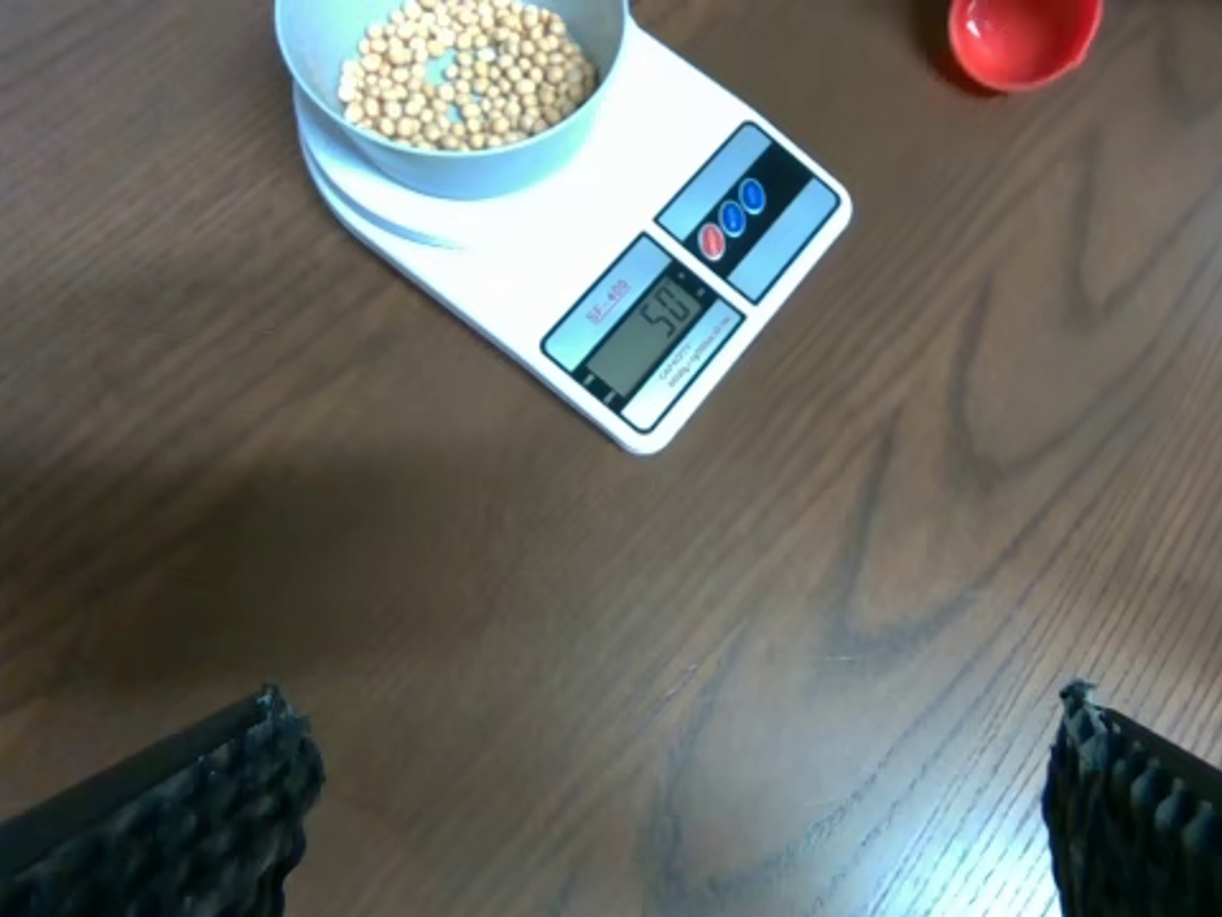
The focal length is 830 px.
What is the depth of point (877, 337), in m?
0.364
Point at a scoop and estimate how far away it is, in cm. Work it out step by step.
Pixel: (1047, 47)
Edge pixels: (953, 45), (1088, 45)
Size in pixels = 1088 - 953 = 135 px
True size ≈ 6.1 cm
Distance from the camera = focal length × true size / size in pixels = 830 × 6.1 / 135 = 37.5 cm
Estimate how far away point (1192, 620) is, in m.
0.346
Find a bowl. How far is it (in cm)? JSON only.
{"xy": [538, 156], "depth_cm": 29.3}
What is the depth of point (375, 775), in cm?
29.2
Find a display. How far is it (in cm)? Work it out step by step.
Pixel: (658, 322)
Edge pixels: (604, 383), (684, 290)
Size in pixels = √((684 - 604)² + (383 - 290)²) = 123 px
True size ≈ 5.2 cm
Distance from the camera = focal length × true size / size in pixels = 830 × 5.2 / 123 = 35.1 cm
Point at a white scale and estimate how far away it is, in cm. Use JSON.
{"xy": [571, 266], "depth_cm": 33.1}
